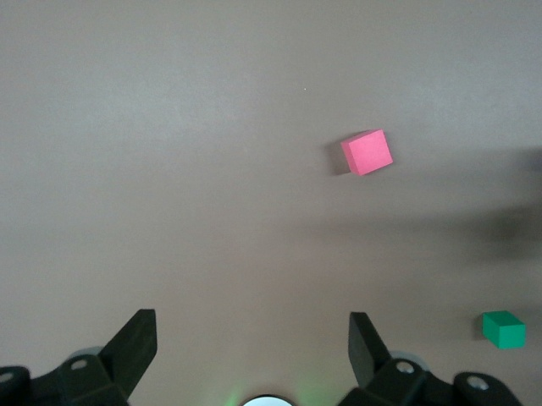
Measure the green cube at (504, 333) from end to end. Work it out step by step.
True size ≈ 7.1 cm
Edges: (504, 311), (504, 348)
Size in the image = 348 - 311 = 37 px
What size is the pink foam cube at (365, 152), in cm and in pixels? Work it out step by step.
True size ≈ 7.1 cm
Edges: (346, 159), (387, 145)
Size in the image = √((387 - 346)² + (159 - 145)²) = 43 px
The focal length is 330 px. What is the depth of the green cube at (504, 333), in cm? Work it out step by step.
Depth = focal length × true size / size in the image = 330 × 7.1 / 37 = 63.3 cm
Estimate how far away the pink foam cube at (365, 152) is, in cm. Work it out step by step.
Depth = focal length × true size / size in the image = 330 × 7.1 / 43 = 54.5 cm
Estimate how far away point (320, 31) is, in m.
0.554
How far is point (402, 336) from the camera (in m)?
0.683
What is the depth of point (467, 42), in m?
0.558
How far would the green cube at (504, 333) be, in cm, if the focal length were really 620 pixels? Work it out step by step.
Depth = focal length × true size / size in the image = 620 × 7.1 / 37 = 119.0 cm
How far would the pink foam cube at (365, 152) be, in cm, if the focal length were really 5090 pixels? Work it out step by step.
Depth = focal length × true size / size in the image = 5090 × 7.1 / 43 = 840.4 cm
